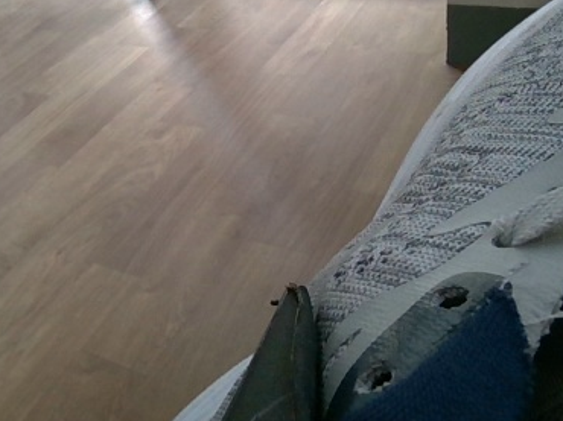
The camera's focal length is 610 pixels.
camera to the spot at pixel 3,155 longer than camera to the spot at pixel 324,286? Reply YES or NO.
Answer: YES
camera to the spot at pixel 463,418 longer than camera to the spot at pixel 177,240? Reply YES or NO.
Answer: NO
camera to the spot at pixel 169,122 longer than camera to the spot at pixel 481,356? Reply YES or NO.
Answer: YES
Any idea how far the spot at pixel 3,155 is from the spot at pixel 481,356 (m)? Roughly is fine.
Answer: 1.28 m
